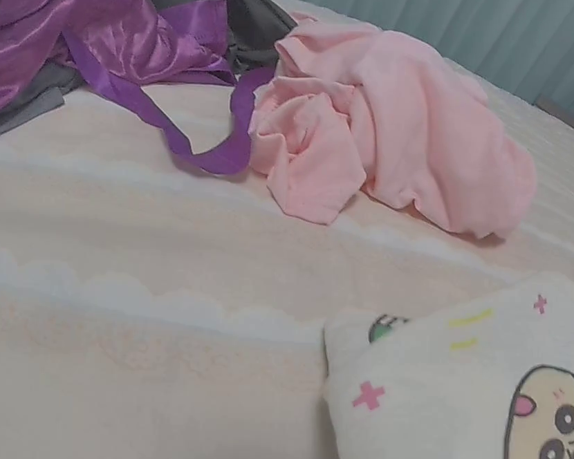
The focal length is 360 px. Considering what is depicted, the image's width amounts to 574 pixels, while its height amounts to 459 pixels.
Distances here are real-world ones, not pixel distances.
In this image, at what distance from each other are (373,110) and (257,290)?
4.93 inches

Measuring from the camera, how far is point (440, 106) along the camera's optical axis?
210 mm

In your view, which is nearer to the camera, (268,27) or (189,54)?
(189,54)

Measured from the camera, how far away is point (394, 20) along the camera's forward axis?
4.194ft

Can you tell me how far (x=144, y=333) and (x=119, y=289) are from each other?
2.3 centimetres

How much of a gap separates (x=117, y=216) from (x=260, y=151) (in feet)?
0.255

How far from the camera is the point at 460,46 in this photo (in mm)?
1299

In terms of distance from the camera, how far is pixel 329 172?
20.6 cm

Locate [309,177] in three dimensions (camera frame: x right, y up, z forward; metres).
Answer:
(0.012, 0.028, 0.204)

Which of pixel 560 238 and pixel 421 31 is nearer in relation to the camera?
pixel 560 238

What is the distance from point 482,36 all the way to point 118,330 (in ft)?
5.244

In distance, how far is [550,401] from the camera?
0.251ft

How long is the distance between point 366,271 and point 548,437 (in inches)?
4.53

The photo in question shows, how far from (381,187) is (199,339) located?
0.140 m

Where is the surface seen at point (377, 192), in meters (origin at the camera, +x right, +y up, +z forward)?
(0.053, 0.024, 0.218)

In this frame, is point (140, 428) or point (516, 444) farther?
point (140, 428)

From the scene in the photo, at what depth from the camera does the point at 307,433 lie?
10.5 centimetres

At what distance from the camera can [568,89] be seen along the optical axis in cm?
134.7

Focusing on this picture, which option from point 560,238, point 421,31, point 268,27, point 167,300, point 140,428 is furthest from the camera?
point 421,31

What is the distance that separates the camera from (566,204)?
36.6 centimetres

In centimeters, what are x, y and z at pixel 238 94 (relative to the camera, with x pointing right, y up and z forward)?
(-3.8, 9.8, 27.6)

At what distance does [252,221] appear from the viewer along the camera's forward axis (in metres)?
0.185

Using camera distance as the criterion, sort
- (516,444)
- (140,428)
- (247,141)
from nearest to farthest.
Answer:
(516,444) < (140,428) < (247,141)
